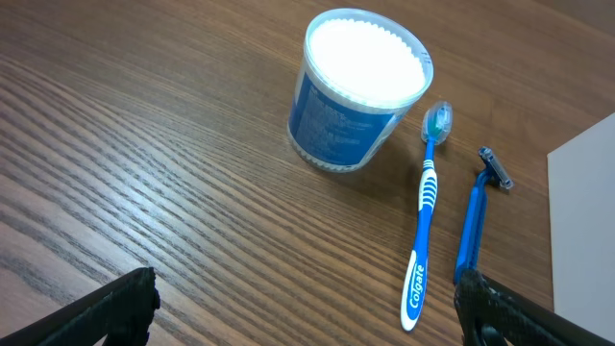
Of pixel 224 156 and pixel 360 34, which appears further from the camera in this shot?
pixel 224 156

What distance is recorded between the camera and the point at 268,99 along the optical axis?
26.2cm

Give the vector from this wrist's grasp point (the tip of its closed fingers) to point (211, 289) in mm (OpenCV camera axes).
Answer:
(-55, 33, 84)

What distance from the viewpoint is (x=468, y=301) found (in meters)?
0.088

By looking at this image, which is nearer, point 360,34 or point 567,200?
point 360,34

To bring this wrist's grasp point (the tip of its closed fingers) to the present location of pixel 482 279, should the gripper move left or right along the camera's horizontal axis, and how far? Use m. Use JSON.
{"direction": "right", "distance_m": 0.048}

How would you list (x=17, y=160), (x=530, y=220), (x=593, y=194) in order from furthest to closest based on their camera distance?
(x=530, y=220) > (x=593, y=194) > (x=17, y=160)

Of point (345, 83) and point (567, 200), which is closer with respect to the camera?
point (345, 83)

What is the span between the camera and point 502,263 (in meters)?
0.228

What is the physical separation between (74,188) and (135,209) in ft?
0.131

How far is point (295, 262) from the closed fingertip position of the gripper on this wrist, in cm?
10.5

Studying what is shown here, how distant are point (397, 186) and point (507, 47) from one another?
0.950 feet

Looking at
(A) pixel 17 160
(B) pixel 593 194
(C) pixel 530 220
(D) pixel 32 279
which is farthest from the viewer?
(C) pixel 530 220

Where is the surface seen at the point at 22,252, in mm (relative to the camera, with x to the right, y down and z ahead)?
(-156, 43, 169)

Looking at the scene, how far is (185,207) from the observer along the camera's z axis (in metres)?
0.201

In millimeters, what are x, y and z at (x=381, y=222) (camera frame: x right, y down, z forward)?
(52, 35, 225)

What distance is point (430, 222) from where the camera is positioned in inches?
9.20

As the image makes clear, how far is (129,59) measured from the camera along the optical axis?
0.253 m

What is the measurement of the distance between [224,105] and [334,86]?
11.2 cm

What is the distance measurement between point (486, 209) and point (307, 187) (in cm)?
14.8

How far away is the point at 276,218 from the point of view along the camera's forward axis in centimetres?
21.0

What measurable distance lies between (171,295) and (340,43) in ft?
0.582

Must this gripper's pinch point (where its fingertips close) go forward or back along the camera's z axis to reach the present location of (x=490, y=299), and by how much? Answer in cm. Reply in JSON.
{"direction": "back", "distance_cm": 1.8}

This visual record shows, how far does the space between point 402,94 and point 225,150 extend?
0.419 feet

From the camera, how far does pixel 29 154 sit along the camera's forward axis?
0.197 metres

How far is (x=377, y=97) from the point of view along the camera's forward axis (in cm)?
17.5

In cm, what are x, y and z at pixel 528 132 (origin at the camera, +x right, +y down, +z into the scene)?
(22.2, -4.2, 31.3)
